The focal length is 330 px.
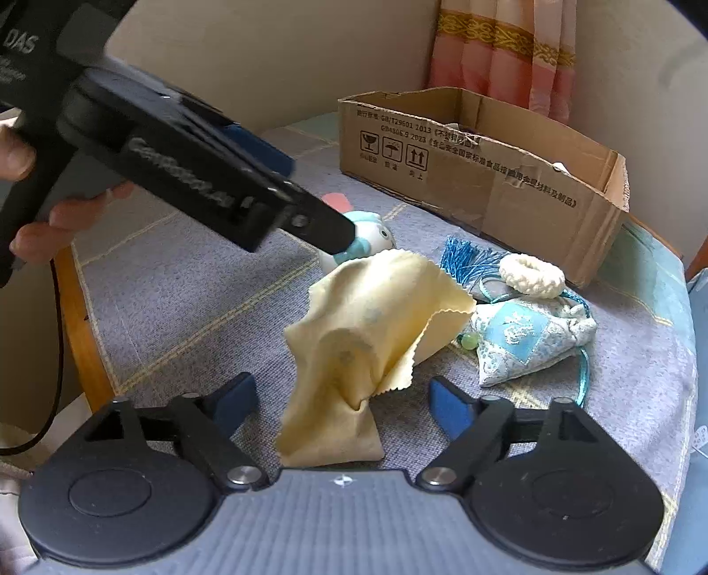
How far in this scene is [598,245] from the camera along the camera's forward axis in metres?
0.171

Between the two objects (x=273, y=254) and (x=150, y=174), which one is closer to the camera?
(x=150, y=174)

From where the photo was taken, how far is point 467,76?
0.564 meters

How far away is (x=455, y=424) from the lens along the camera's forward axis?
4.21 inches

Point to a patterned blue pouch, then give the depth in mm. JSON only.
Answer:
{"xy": [526, 336], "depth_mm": 152}

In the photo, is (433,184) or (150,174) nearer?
(150,174)

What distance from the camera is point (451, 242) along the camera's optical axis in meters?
0.237

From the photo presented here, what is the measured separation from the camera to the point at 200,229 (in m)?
0.250

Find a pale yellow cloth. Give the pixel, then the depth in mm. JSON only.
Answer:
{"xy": [371, 336], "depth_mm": 120}

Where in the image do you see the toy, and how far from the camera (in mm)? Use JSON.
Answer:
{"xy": [376, 238], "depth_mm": 175}

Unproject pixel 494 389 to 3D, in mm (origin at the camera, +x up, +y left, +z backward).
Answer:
(-45, -80, -158)

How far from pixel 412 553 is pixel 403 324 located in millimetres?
97

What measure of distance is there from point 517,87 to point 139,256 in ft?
2.480

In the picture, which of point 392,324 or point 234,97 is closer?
point 392,324

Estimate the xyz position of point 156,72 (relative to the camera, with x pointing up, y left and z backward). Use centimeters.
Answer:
(26.1, 21.1, -25.6)

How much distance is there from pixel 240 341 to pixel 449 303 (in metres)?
0.113

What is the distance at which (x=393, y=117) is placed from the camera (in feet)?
0.756

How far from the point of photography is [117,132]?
5.7 cm

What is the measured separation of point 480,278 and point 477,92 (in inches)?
24.61

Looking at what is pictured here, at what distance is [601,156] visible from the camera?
29.0 cm
